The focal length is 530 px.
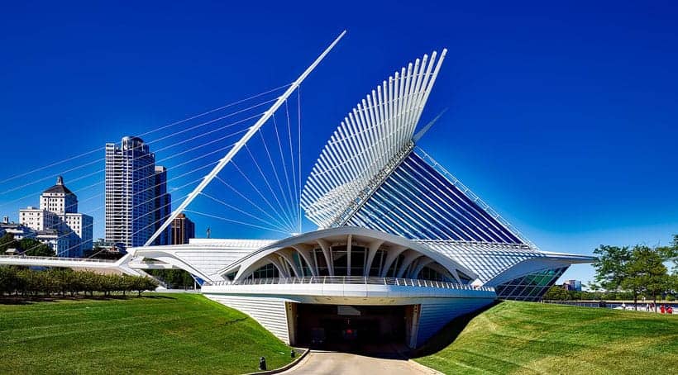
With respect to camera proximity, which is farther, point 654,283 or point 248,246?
point 248,246

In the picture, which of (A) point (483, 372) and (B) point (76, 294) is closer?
(A) point (483, 372)

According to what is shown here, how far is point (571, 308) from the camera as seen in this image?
117 feet

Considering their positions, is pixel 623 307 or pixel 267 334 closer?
pixel 267 334

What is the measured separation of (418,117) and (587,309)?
75.5 ft

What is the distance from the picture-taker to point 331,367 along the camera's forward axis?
32.1 metres

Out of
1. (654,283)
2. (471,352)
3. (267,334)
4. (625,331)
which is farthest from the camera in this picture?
(654,283)

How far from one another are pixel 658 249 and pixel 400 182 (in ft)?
83.1

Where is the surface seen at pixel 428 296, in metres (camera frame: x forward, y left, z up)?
(40.38, -6.79, -8.30)

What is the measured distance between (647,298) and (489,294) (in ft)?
126

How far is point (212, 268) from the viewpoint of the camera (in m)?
59.2

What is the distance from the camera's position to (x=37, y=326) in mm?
27031

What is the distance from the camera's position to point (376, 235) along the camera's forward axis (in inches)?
1630

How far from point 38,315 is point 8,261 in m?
39.8

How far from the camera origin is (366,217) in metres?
54.6

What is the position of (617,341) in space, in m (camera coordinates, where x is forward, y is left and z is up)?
(26.11, -13.62, -7.55)

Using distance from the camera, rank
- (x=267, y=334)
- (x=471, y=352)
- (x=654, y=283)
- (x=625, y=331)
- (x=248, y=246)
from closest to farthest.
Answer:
1. (x=625, y=331)
2. (x=471, y=352)
3. (x=267, y=334)
4. (x=654, y=283)
5. (x=248, y=246)

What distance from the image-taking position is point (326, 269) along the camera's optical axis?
46.8m

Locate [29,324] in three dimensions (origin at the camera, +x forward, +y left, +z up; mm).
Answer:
(27141, 15761, -6965)

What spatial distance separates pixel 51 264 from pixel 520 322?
5696cm

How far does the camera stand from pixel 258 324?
4300cm

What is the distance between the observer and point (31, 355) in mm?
22578

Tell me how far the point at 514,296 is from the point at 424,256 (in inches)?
534
